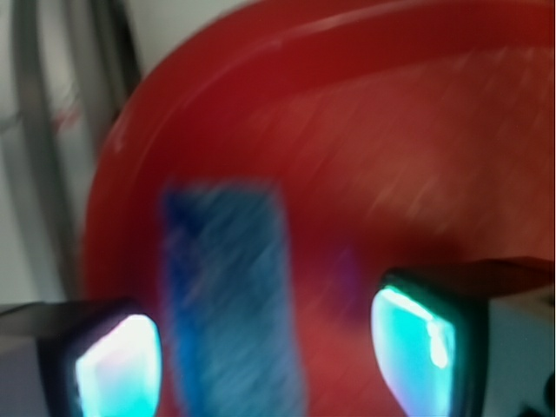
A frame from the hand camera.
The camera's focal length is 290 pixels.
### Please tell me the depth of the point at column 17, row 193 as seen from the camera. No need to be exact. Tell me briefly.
The point at column 17, row 193 lies at roughly 3 inches from the camera.

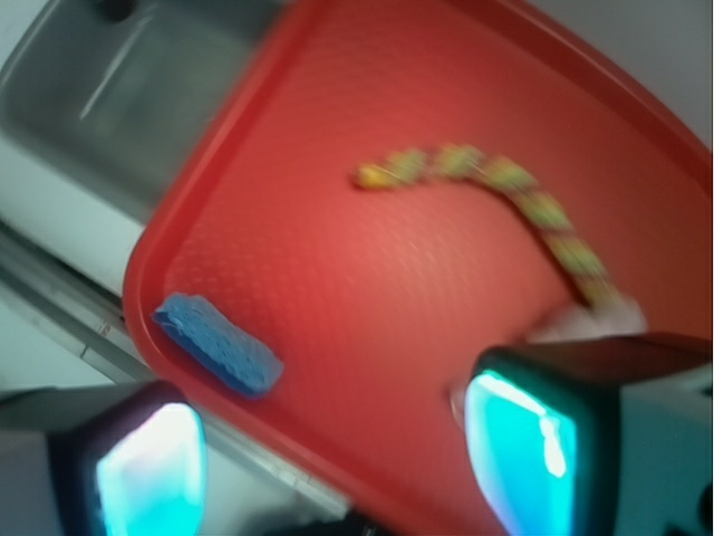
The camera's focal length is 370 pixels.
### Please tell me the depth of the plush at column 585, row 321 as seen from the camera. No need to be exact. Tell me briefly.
The plush at column 585, row 321 lies at roughly 8 inches from the camera.

